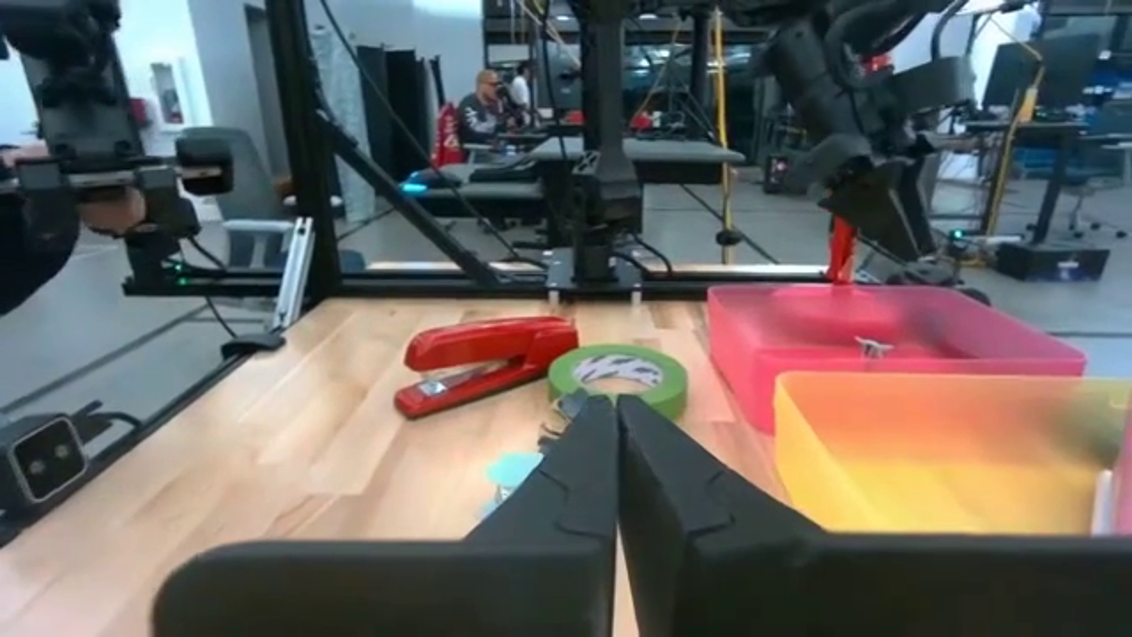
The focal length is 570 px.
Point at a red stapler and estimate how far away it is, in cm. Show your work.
Pixel: (517, 345)
Edge pixels: (471, 323), (493, 391)
Size in pixels = sqrt((493 - 471)^2 + (391 - 323)^2) = 71 px
Physical size ≈ 6.2 cm
Distance from the camera = focal length * physical size / size in pixels = 570 * 6.2 / 71 = 49.8 cm
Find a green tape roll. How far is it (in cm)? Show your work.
Pixel: (591, 363)
Edge pixels: (551, 367), (687, 387)
Size in pixels = sqrt((687 - 551)^2 + (387 - 367)^2) = 137 px
Physical size ≈ 12.0 cm
Distance from the camera = focal length * physical size / size in pixels = 570 * 12.0 / 137 = 49.9 cm
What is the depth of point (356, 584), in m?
0.034
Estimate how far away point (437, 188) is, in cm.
127.3
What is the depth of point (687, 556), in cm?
6.3
